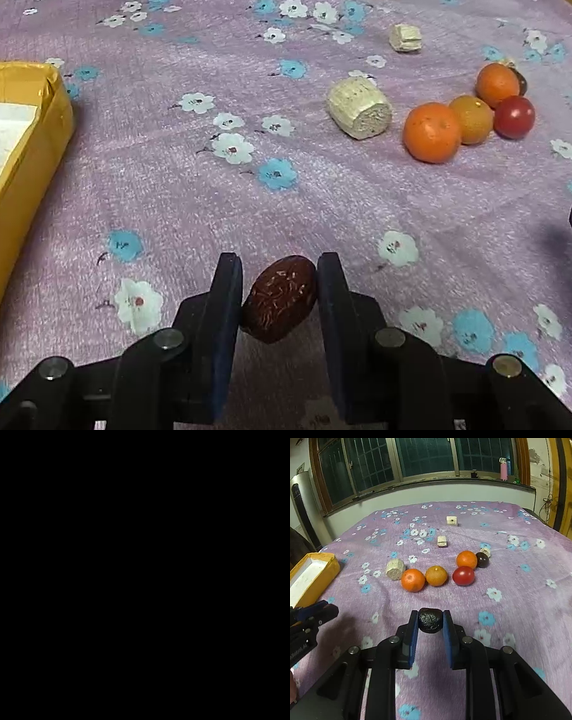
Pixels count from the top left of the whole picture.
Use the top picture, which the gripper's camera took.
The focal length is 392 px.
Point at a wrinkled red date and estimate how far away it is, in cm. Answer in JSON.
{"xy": [281, 297], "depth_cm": 10.5}
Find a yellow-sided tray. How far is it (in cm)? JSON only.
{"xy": [30, 140], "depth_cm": 16.0}
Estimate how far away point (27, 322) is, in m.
0.132
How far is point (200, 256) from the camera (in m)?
0.164
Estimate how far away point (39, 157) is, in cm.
17.2
